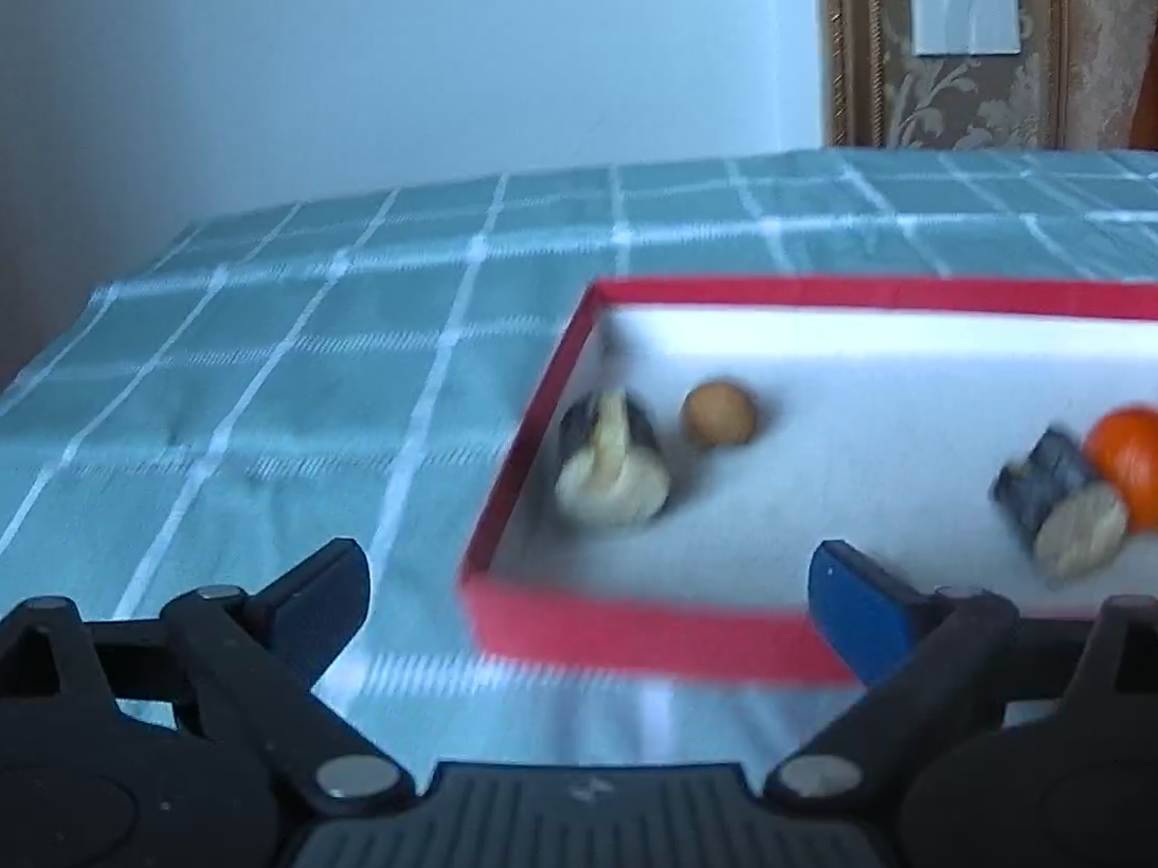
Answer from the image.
The true width of the small brown round fruit located at (x=721, y=416) is 2.7 centimeters.
In camera coordinates, the small brown round fruit located at (x=721, y=416) has a depth of 27.4 centimeters.
